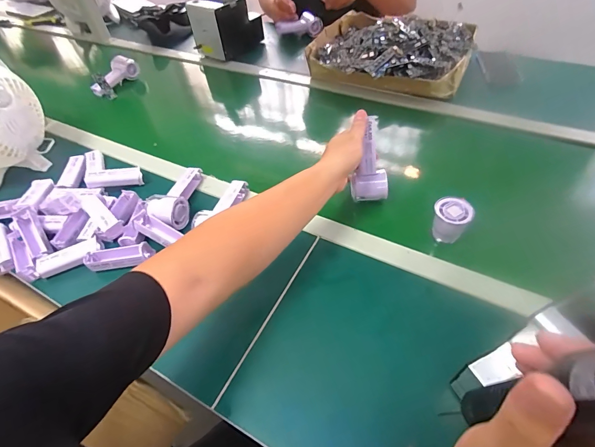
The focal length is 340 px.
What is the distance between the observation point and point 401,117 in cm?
86.5

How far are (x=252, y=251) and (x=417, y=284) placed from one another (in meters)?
0.251

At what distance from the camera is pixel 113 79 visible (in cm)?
102.2

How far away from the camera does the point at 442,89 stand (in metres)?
0.783

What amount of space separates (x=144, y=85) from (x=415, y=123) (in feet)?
2.715

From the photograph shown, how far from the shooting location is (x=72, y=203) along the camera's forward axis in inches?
24.36

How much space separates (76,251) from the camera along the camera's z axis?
58.8cm

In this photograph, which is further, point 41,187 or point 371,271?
point 41,187

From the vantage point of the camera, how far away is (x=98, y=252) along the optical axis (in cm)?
57.6

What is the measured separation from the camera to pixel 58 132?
872 mm

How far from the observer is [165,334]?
33.2cm

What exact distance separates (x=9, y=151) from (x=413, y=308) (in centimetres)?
80.8

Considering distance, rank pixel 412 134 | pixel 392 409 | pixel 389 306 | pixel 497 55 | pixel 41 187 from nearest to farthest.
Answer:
pixel 392 409 < pixel 389 306 < pixel 41 187 < pixel 497 55 < pixel 412 134

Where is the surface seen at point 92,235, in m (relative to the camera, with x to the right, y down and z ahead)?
(-0.365, 0.021, 0.608)

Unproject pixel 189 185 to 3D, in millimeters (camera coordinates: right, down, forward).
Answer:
(-211, -74, 667)

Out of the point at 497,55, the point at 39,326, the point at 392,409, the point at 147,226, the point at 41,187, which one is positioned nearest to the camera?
the point at 39,326

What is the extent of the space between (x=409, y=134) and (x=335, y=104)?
4.596 ft

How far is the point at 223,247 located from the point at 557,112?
3.423 feet

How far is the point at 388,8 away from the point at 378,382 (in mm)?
1096

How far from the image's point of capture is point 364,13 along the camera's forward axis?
102.0cm

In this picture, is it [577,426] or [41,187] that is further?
[41,187]

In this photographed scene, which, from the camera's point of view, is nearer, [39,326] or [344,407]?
[39,326]

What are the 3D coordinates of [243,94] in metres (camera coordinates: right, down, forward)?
(-0.186, -0.445, 1.171)
